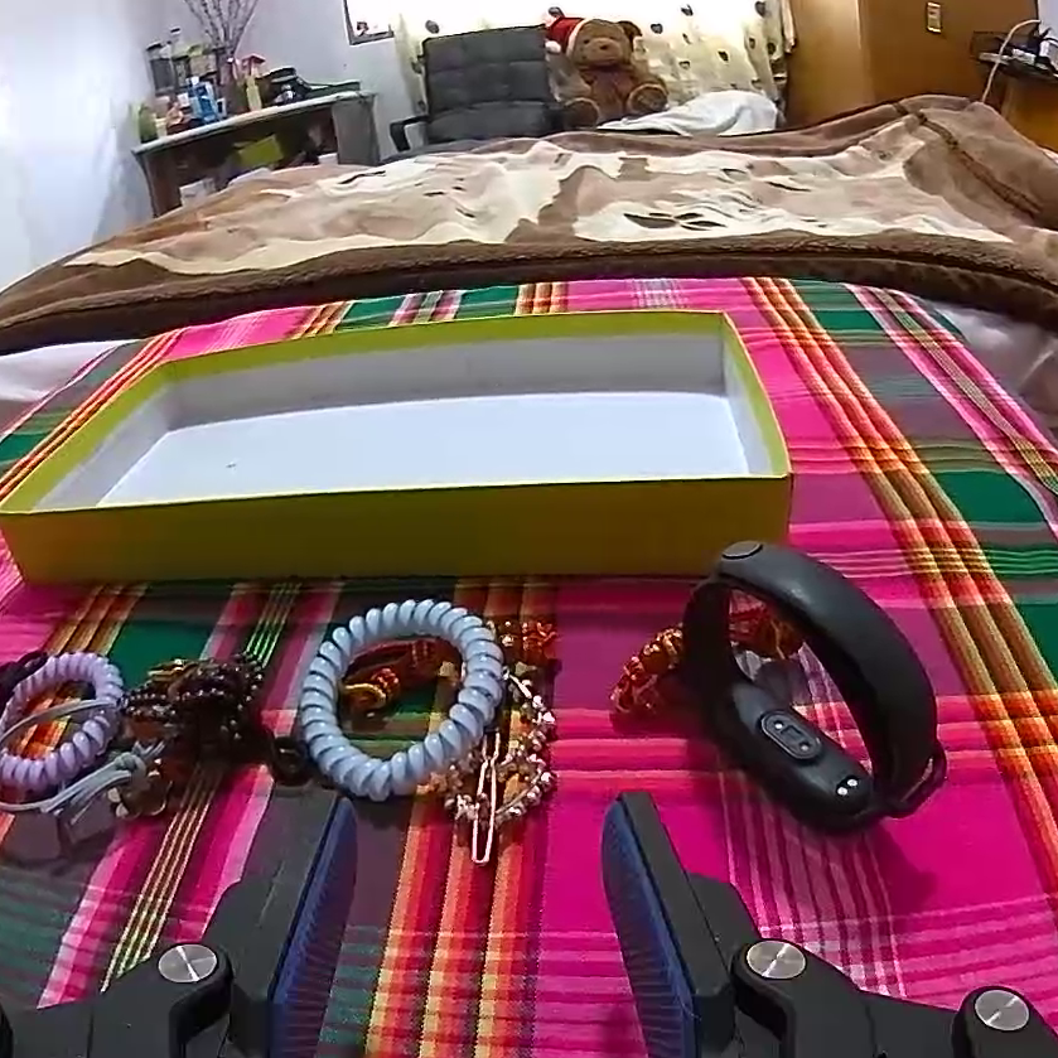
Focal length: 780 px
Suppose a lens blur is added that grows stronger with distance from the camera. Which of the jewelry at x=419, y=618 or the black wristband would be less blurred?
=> The black wristband
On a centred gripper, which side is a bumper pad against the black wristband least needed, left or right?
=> Left
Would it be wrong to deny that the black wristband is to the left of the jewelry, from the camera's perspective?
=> No
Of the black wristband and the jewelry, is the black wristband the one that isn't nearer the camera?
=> No
